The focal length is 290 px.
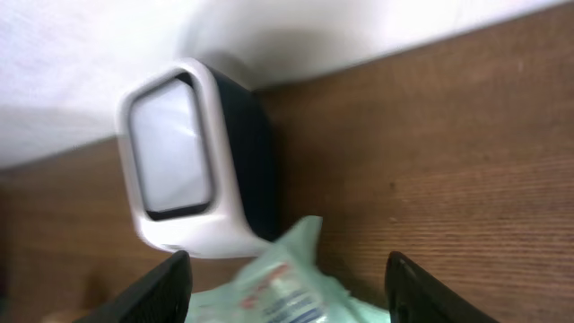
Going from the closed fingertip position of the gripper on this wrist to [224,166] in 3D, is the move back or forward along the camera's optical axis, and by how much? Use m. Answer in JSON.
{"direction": "forward", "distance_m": 0.066}

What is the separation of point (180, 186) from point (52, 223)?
36.1 cm

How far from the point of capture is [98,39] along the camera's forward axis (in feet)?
0.67

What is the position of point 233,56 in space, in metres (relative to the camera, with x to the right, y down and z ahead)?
(-0.038, -0.078, 0.218)

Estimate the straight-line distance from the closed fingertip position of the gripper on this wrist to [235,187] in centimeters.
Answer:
7.5

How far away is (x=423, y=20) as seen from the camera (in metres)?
0.17

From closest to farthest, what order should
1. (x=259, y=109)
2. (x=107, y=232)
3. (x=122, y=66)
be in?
1. (x=259, y=109)
2. (x=122, y=66)
3. (x=107, y=232)

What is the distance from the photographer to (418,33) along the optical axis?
0.18 metres

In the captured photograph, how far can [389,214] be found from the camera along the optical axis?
17.1 cm

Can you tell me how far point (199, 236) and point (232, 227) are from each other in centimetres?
2.5

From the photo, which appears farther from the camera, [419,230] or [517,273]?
[419,230]

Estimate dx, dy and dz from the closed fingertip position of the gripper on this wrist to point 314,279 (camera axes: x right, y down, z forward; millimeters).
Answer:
(16, 30, 63)

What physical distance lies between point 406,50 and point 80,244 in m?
0.40

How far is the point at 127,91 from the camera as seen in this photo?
19.7 centimetres

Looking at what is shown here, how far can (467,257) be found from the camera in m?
0.15

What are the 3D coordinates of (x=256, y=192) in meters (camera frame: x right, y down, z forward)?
(-0.018, 0.020, 0.181)

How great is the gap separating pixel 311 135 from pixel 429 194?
88 mm

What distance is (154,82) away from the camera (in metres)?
0.18

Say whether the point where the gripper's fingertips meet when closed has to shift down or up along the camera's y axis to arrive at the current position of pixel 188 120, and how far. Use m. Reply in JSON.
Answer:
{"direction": "up", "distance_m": 0.058}

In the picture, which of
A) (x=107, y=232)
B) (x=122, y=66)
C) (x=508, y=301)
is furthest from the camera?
(x=107, y=232)

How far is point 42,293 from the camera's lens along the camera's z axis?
369 millimetres

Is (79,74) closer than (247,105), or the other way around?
(247,105)

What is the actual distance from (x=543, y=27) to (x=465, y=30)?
1.40 inches

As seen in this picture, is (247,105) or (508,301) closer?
(508,301)

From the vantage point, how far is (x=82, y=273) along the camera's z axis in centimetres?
33.2

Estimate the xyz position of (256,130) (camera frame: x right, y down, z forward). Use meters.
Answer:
(-0.019, -0.020, 0.197)

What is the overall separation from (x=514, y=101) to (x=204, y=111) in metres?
0.17
